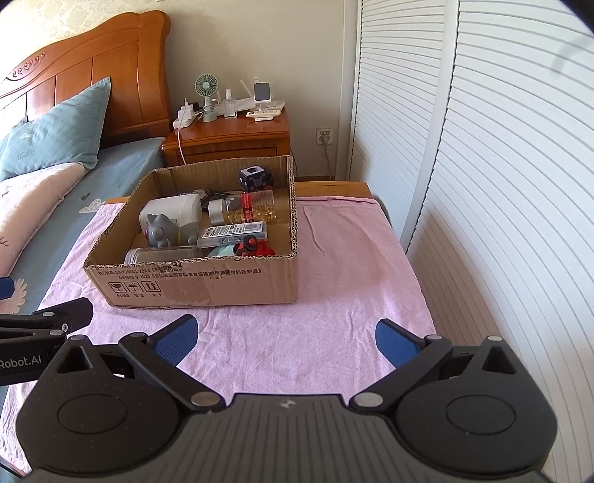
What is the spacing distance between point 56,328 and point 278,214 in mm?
338

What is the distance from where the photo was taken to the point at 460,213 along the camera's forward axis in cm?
46.2

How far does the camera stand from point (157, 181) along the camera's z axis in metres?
0.445

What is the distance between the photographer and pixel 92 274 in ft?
0.855

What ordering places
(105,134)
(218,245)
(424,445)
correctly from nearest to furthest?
(424,445) < (218,245) < (105,134)

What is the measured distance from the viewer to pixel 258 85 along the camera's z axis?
93.1 centimetres

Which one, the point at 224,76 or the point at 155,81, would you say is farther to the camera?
the point at 224,76

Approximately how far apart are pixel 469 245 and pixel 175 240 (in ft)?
1.635

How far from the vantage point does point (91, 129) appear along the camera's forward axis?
2.638 ft

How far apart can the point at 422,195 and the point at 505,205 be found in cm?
28.8

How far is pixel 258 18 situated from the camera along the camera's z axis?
0.873m

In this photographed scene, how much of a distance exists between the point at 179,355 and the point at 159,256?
214mm

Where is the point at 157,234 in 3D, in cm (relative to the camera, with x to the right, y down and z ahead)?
(-16.1, -2.4, 31.3)

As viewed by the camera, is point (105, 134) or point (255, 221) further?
point (105, 134)

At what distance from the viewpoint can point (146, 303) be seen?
0.300 meters

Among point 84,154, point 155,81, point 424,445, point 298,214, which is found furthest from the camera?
point 155,81

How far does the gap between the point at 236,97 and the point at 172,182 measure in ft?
2.953

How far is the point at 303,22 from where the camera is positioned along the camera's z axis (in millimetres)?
902

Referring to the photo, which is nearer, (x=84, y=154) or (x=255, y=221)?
(x=255, y=221)

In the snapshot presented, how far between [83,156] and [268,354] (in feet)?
3.357

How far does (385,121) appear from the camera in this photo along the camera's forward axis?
851mm

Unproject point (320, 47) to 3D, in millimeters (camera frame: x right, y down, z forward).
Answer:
(150, -937, 991)

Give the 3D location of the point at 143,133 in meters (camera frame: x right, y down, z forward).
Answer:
(-0.621, -0.521, 0.991)
